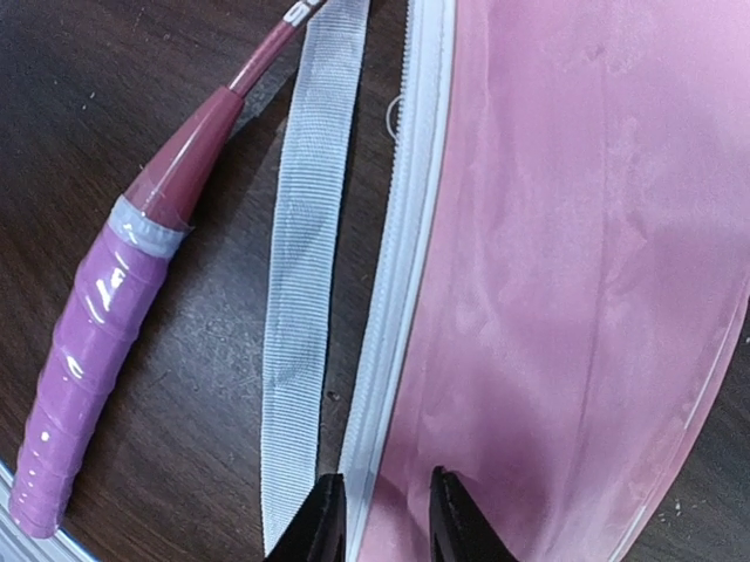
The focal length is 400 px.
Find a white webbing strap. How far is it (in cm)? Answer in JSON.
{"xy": [316, 141], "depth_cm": 11.0}
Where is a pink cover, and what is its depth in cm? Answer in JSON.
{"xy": [581, 305], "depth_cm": 10.8}
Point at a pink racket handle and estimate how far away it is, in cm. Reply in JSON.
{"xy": [118, 278], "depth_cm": 9.4}
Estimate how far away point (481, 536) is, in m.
0.062
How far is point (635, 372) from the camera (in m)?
0.108
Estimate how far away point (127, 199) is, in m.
0.093
